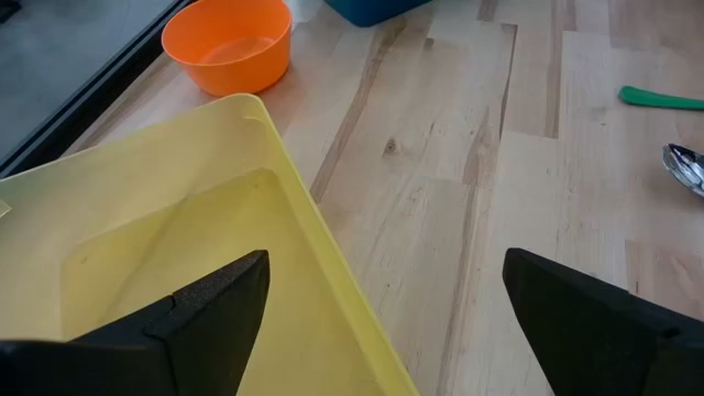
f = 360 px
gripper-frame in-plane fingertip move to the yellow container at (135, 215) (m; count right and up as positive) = -0.176, -0.045
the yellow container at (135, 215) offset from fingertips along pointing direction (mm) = 150
